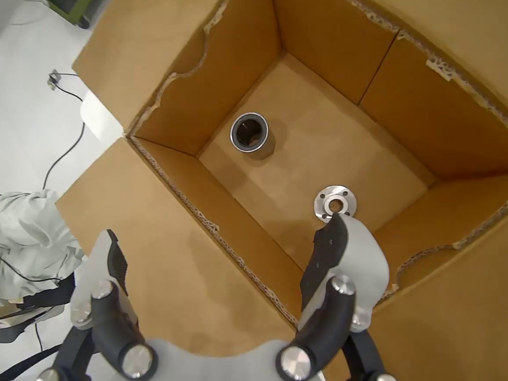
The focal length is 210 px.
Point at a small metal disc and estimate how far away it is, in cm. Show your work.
Position in the image: (332, 193)
Endpoints: (314, 207), (355, 197)
Size in pixels = √((355 - 314)² + (207 - 197)²) = 42 px
Real size ≈ 5.9 cm
Depth = focal length · real size / size in pixels = 210 · 5.9 / 42 = 29.5 cm
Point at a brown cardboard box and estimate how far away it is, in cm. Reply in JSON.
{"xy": [174, 67], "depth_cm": 22.2}
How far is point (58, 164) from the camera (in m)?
1.353
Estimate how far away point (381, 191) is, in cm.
28.0
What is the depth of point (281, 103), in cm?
32.0
